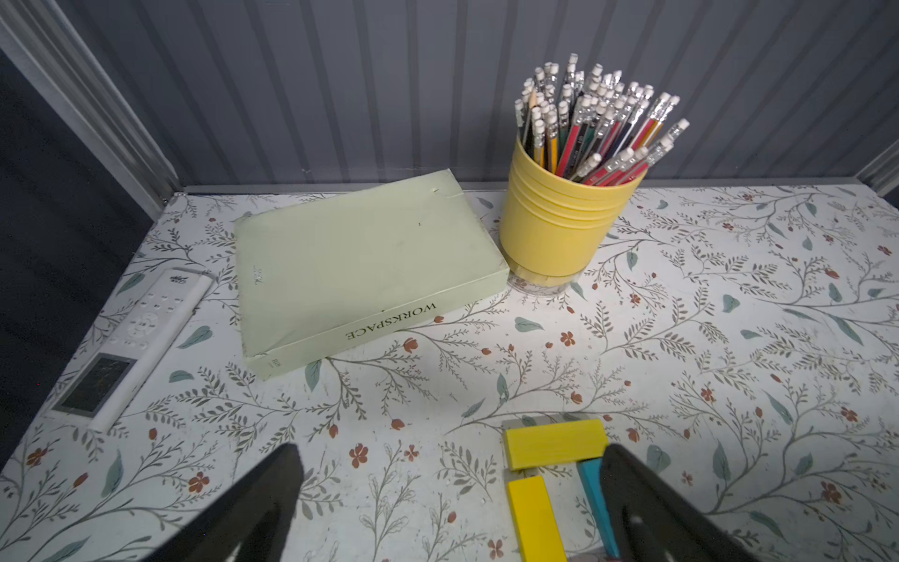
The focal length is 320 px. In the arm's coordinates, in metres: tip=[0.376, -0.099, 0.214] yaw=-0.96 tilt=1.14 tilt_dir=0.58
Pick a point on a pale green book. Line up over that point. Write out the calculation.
Pale green book: at (359, 272)
Where the gripper would land: (432, 514)
Gap right in the image ≈ -0.083 m
Gap up in the image ≈ 0.196 m
Image right, in the arm's axes = (cos(yaw), sin(yaw)) = (cos(-0.96), sin(-0.96)) = (0.574, -0.819)
Image up, in the arm's axes = (-sin(yaw), cos(yaw)) = (0.819, 0.574)
Move = gap right · image right + gap up · image up = -0.083 · (0.574, -0.819) + 0.196 · (0.819, 0.574) = (0.113, 0.180) m
New position = tip + move = (0.376, -0.099) + (0.113, 0.180) = (0.489, 0.081) m
Distance to move = √(0.113² + 0.180²) = 0.213 m
Lined up to begin with (within 0.02 m)? 0.213 ≥ 0.02, so no
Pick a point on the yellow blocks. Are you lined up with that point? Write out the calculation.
Yellow blocks: at (554, 443)
Where the gripper would land: (432, 514)
Gap right in the image ≈ 0.104 m
Gap up in the image ≈ 0.047 m
Image right, in the arm's axes = (cos(yaw), sin(yaw)) = (cos(-0.96), sin(-0.96)) = (0.574, -0.819)
Image up, in the arm's axes = (-sin(yaw), cos(yaw)) = (0.819, 0.574)
Move = gap right · image right + gap up · image up = 0.104 · (0.574, -0.819) + 0.047 · (0.819, 0.574) = (0.098, -0.058) m
New position = tip + move = (0.376, -0.099) + (0.098, -0.058) = (0.474, -0.157) m
Distance to move = √(0.098² + (-0.058)²) = 0.114 m
Lined up (within 0.02 m)? 0.114 ≥ 0.02, so no
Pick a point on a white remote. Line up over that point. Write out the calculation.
White remote: at (141, 335)
Where the gripper would land: (432, 514)
Gap right in the image ≈ -0.289 m
Gap up in the image ≈ 0.135 m
Image right, in the arm's axes = (cos(yaw), sin(yaw)) = (cos(-0.96), sin(-0.96)) = (0.574, -0.819)
Image up, in the arm's axes = (-sin(yaw), cos(yaw)) = (0.819, 0.574)
Move = gap right · image right + gap up · image up = -0.289 · (0.574, -0.819) + 0.135 · (0.819, 0.574) = (-0.055, 0.314) m
New position = tip + move = (0.376, -0.099) + (-0.055, 0.314) = (0.321, 0.215) m
Distance to move = √((-0.055)² + 0.314²) = 0.319 m
Lined up to begin with (within 0.02 m)? 0.319 ≥ 0.02, so no
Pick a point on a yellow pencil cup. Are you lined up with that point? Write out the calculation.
Yellow pencil cup: at (560, 228)
Where the gripper would land: (432, 514)
Gap right in the image ≈ 0.108 m
Gap up in the image ≈ 0.192 m
Image right, in the arm's axes = (cos(yaw), sin(yaw)) = (cos(-0.96), sin(-0.96)) = (0.574, -0.819)
Image up, in the arm's axes = (-sin(yaw), cos(yaw)) = (0.819, 0.574)
Move = gap right · image right + gap up · image up = 0.108 · (0.574, -0.819) + 0.192 · (0.819, 0.574) = (0.219, 0.022) m
New position = tip + move = (0.376, -0.099) + (0.219, 0.022) = (0.595, -0.077) m
Distance to move = √(0.219² + 0.022²) = 0.220 m
Lined up (within 0.02 m)? 0.220 ≥ 0.02, so no
